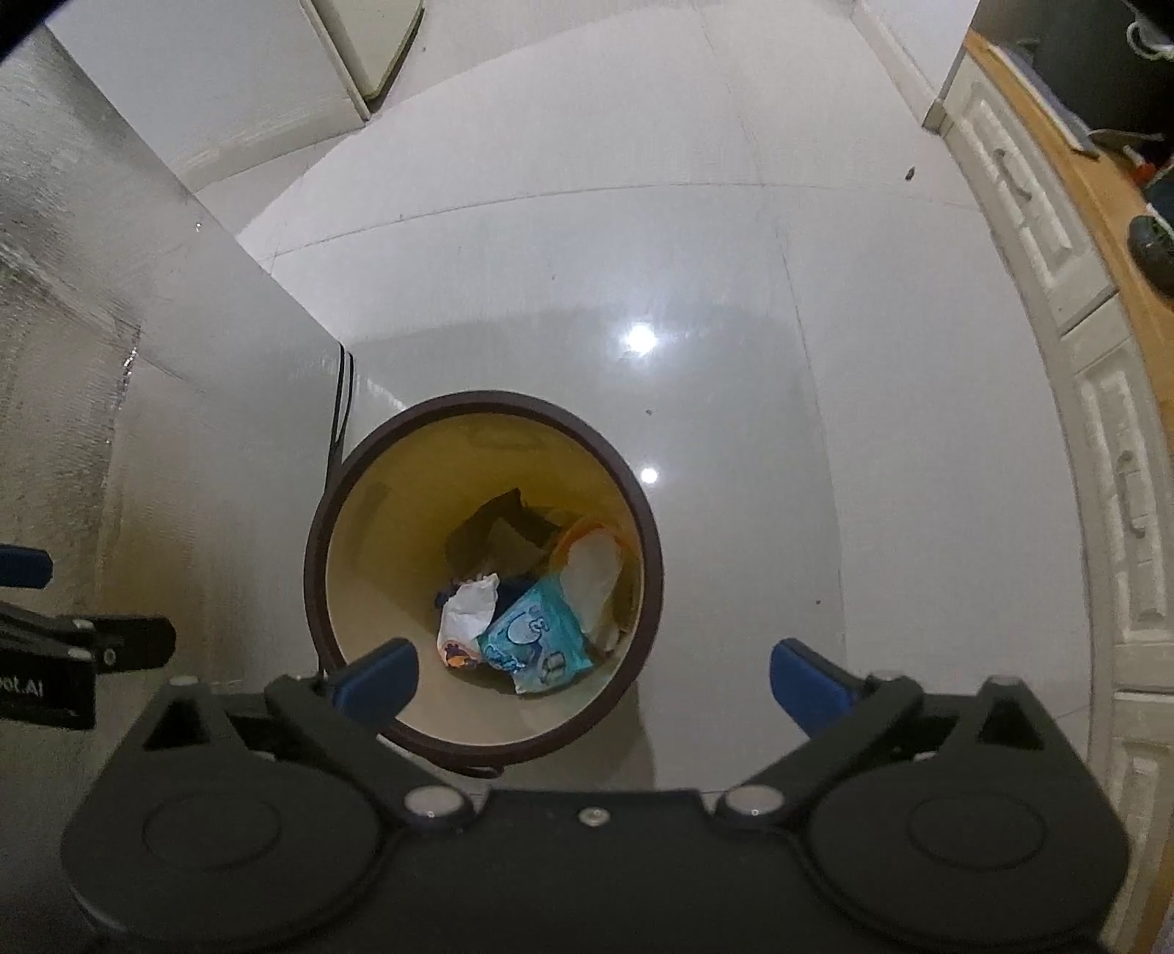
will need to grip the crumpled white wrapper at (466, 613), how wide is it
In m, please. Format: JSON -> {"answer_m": 0.046}
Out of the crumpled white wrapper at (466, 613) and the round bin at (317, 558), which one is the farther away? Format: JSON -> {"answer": "crumpled white wrapper"}
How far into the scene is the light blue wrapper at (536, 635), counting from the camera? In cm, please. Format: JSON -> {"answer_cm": 46.7}
